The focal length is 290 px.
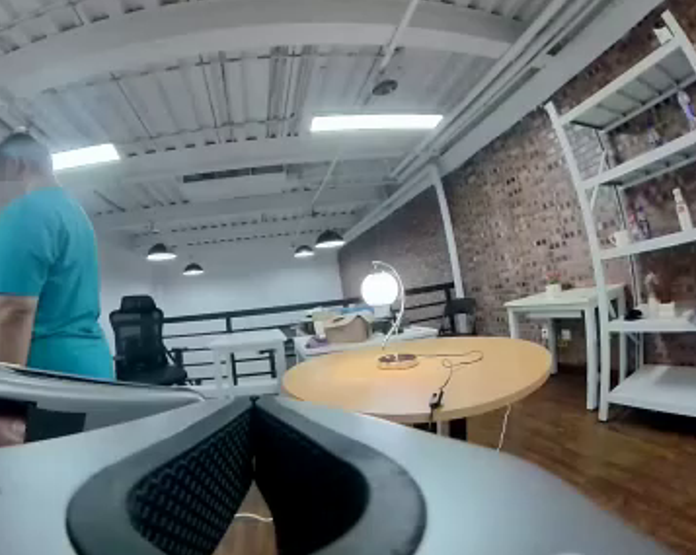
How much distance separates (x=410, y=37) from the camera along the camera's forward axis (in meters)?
1.725

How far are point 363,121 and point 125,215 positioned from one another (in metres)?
4.063

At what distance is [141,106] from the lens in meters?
1.998

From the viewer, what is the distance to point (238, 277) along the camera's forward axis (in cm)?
476.7

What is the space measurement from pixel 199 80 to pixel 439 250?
377.2 cm

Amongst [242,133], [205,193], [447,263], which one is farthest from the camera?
[447,263]

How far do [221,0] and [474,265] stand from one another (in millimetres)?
3704

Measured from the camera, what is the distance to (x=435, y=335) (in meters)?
1.873

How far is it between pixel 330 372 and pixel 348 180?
3857mm

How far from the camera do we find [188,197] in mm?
3701

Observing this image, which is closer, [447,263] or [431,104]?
[431,104]

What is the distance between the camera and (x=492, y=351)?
1178 mm

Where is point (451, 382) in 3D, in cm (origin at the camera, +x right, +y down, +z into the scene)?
(32.0, 31.3, 89.9)

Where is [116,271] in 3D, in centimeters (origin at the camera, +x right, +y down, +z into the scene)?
(-385.4, -4.2, 391.9)

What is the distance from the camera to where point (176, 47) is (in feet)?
4.148

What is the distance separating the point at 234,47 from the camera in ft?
4.738

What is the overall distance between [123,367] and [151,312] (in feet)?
1.878

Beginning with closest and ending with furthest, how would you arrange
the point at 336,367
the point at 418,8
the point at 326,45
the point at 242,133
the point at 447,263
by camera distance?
the point at 336,367 → the point at 418,8 → the point at 326,45 → the point at 242,133 → the point at 447,263

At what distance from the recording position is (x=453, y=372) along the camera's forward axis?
0.991m

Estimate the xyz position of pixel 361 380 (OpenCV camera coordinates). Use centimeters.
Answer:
(5.7, 35.7, 102.7)

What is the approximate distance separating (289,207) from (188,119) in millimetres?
2294

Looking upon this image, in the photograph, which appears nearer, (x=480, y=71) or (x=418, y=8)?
(x=418, y=8)

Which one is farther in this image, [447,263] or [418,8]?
[447,263]
